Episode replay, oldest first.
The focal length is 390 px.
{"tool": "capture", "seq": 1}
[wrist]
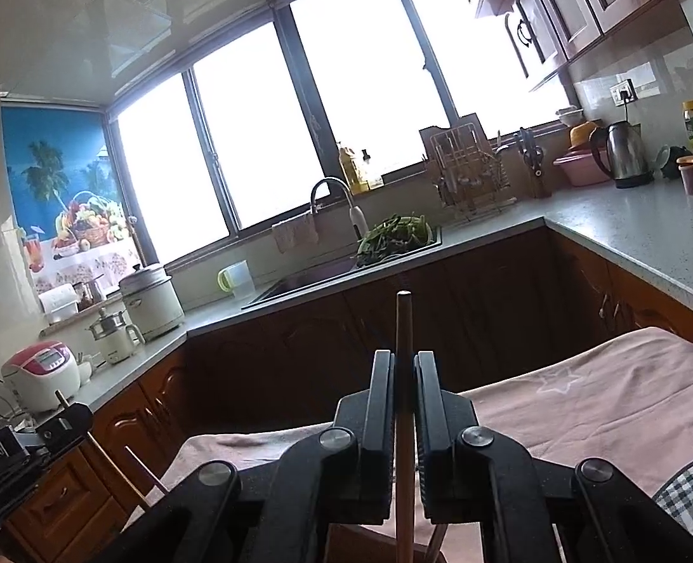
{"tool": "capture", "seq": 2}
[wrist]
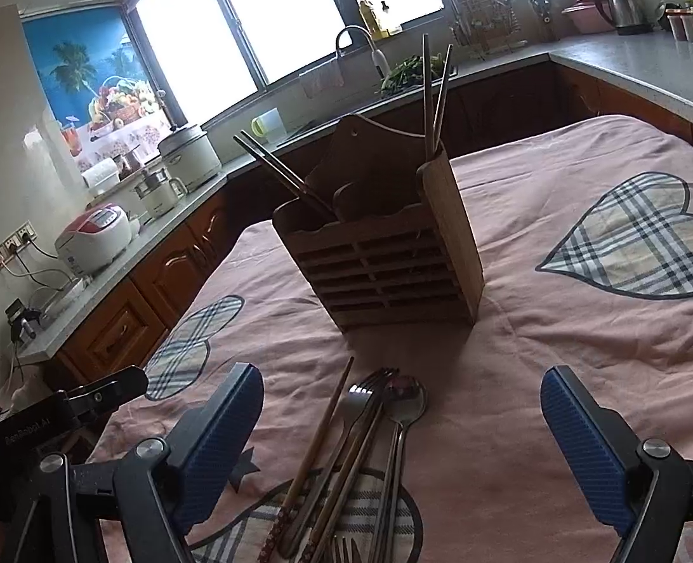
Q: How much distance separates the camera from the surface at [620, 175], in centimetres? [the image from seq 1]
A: 103.4 cm
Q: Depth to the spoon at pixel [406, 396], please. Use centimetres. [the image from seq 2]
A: 28.4 cm
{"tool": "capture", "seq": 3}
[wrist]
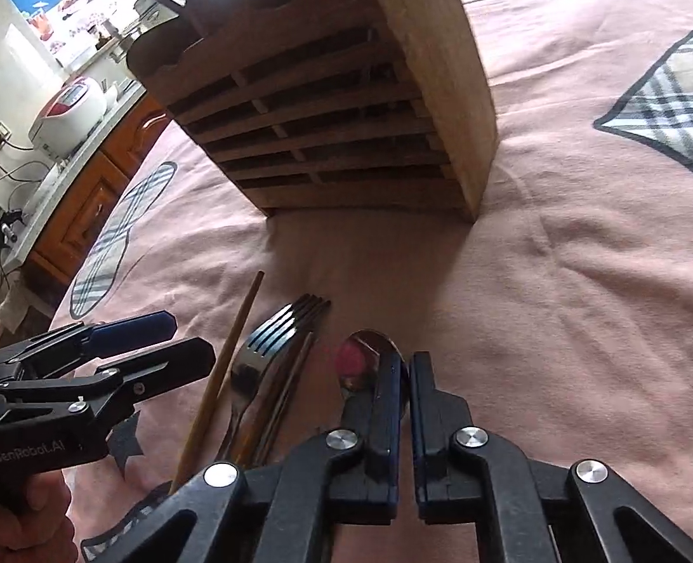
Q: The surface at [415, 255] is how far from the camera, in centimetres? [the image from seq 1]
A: 126.9 cm
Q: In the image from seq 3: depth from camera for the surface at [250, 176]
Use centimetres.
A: 21.0 cm
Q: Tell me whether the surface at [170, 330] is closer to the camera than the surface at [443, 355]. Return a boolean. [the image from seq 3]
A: false
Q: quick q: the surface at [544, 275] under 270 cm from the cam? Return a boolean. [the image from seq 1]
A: true
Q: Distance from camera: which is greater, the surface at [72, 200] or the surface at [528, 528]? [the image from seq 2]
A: the surface at [72, 200]
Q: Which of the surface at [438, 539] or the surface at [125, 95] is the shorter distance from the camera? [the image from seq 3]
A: the surface at [438, 539]
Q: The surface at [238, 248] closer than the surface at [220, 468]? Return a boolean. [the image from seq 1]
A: false
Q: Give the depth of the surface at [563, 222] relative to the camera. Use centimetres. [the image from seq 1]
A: 94.2 cm
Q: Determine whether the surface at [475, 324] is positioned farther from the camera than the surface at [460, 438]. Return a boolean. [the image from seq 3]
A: true
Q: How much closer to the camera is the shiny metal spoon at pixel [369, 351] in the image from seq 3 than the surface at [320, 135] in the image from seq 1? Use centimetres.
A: 181.6 cm
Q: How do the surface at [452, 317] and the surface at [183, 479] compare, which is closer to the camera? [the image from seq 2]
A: the surface at [183, 479]
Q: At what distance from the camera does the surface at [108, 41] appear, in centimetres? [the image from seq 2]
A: 179.8 cm
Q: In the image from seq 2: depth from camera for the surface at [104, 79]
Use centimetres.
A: 179.0 cm
